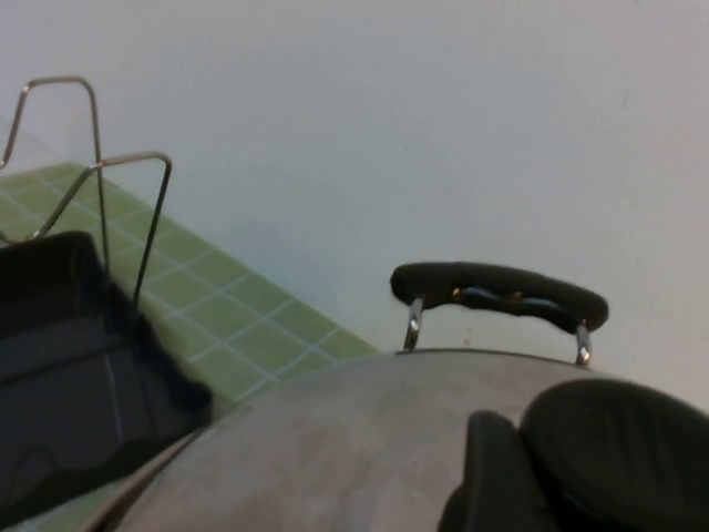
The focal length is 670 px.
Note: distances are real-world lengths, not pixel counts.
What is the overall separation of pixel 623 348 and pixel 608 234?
6.7cm

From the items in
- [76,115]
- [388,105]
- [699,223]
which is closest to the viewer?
[699,223]

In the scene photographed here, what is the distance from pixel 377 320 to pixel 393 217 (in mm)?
83

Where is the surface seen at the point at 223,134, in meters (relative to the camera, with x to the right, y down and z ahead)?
(-0.101, -0.114, 0.526)

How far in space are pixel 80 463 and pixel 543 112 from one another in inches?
11.91

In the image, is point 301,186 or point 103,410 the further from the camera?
point 301,186

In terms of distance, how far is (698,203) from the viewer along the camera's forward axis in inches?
12.98

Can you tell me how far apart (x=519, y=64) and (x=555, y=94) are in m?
0.03

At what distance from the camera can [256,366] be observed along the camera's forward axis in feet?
1.42

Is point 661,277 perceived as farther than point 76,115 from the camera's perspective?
No

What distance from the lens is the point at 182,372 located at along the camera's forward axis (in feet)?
1.34

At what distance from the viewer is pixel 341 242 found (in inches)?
19.18

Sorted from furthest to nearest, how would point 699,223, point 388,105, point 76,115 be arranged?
1. point 76,115
2. point 388,105
3. point 699,223

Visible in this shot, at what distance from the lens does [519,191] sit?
1.264 feet

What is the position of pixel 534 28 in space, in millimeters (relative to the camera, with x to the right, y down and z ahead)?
(93, -129, 347)

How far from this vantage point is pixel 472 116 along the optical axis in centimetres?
38.7

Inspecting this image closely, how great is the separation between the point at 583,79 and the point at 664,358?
155 millimetres

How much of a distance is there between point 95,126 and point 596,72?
0.46 meters

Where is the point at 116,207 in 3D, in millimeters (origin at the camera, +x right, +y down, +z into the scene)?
(-201, -62, 576)

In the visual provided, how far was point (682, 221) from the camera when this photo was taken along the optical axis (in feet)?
1.11

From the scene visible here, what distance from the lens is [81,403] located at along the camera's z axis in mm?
381

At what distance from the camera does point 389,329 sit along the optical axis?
0.48 m
